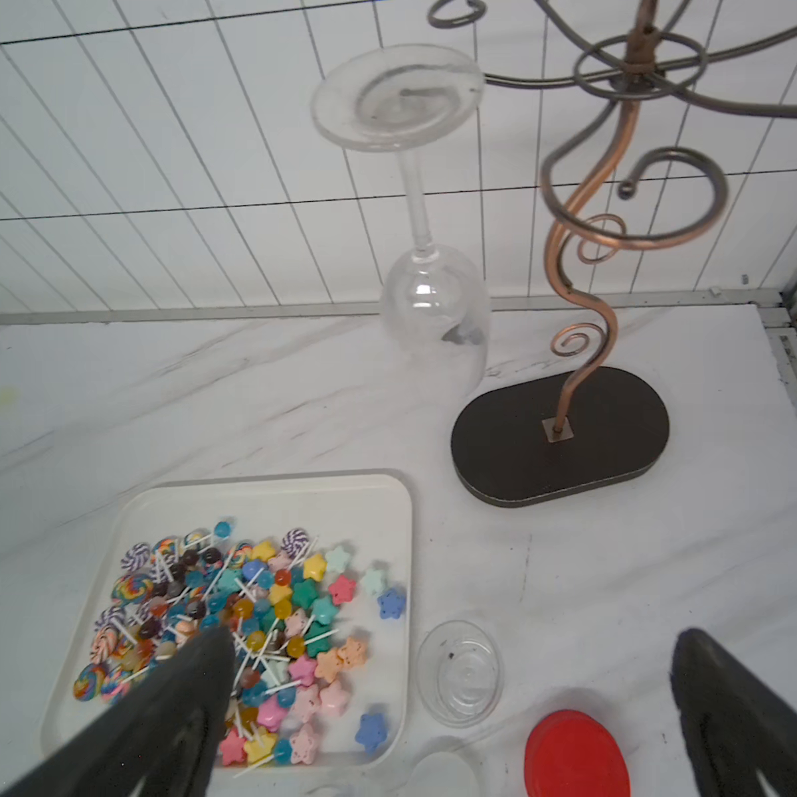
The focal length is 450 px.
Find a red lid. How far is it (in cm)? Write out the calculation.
Location: (576, 756)
Edge pixels: (525, 753), (621, 753)
Span in pixels = 621 - 525 = 96 px
Real span ~ 6.7 cm
Distance from the camera = focal length * real span / span in pixels = 450 * 6.7 / 96 = 31.4 cm
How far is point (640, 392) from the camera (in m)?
0.459
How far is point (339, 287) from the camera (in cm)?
58.3
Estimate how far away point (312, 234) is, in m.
0.523
